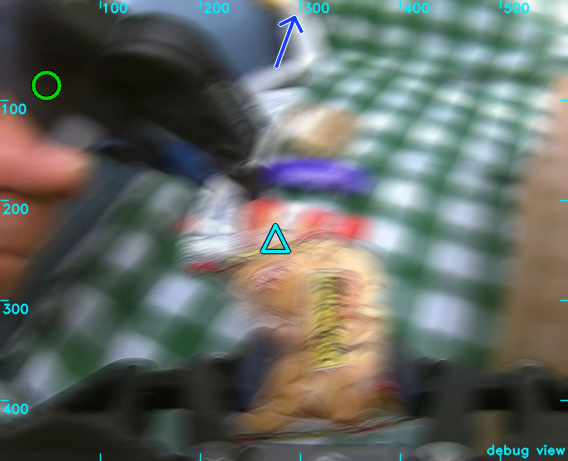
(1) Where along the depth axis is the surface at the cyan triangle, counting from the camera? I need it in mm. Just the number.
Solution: 159
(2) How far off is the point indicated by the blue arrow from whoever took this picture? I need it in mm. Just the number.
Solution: 436
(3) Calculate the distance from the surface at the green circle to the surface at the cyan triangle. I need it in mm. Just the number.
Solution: 109
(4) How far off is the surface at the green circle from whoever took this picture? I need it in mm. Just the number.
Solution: 111
